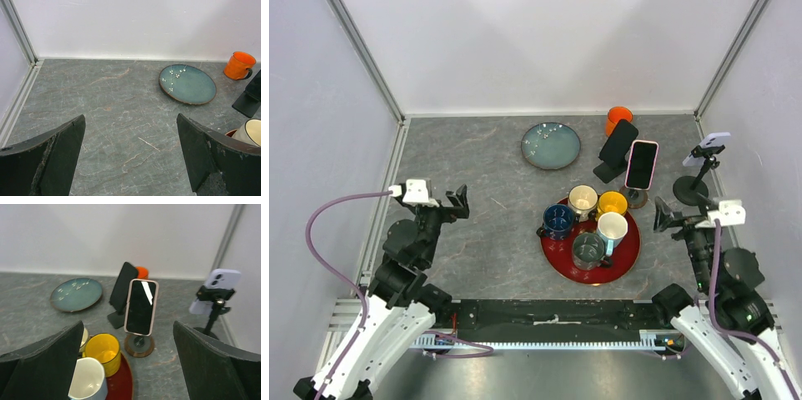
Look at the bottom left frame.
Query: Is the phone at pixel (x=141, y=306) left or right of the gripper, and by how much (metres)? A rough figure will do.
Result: From here, 0.03 m to the right.
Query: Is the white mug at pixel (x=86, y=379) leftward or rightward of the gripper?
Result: Easy: left.
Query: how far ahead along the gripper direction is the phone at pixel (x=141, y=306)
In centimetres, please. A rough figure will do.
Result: Still 19 cm.
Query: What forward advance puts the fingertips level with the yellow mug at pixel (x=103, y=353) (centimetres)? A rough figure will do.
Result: 11 cm or so.
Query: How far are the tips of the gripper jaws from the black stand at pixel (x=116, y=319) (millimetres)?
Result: 423 mm in a straight line.
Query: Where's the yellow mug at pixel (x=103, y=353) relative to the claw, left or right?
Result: Confirmed: left.
